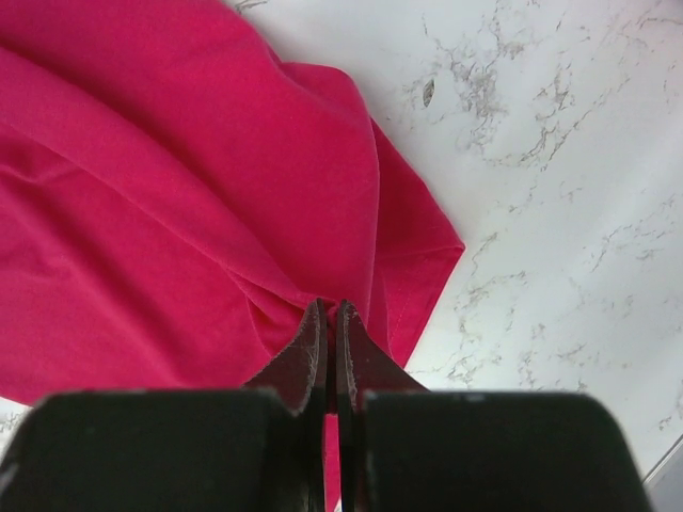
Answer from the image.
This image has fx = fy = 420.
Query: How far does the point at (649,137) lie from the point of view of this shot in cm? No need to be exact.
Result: 23 cm.
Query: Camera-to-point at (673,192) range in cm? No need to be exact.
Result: 24 cm.
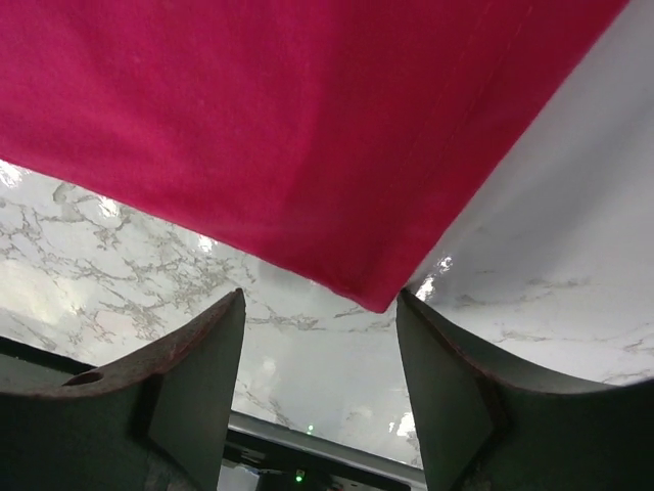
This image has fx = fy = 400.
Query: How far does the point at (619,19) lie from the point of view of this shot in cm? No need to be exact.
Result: 7 cm.
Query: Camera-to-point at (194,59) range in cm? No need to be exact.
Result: 9 cm.
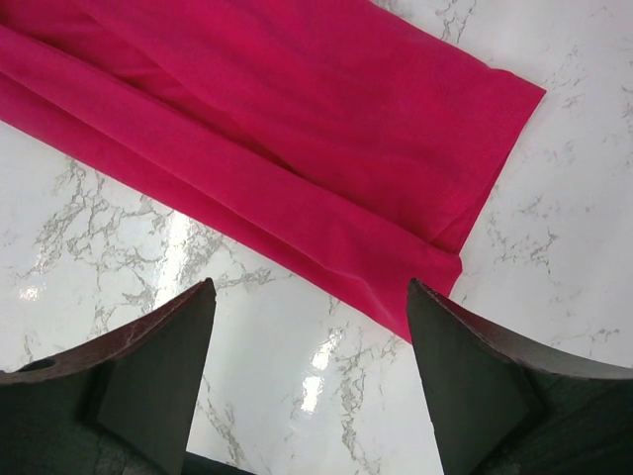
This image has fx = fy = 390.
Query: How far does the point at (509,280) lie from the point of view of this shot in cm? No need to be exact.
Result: 28 cm.
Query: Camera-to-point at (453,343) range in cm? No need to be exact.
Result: 10 cm.
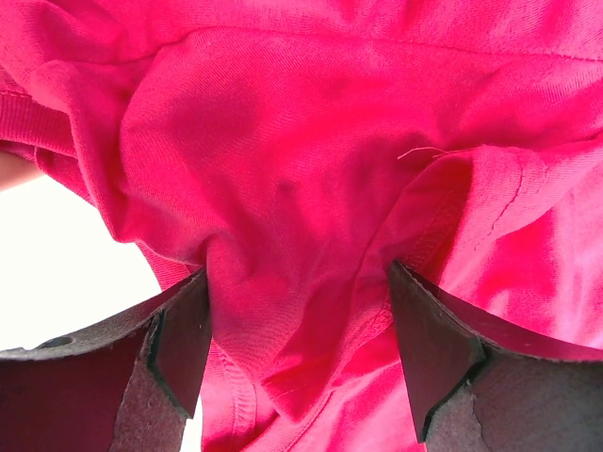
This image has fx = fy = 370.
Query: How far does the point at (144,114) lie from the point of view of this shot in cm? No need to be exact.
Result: 12 cm.
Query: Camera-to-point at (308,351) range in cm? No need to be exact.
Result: 14 cm.
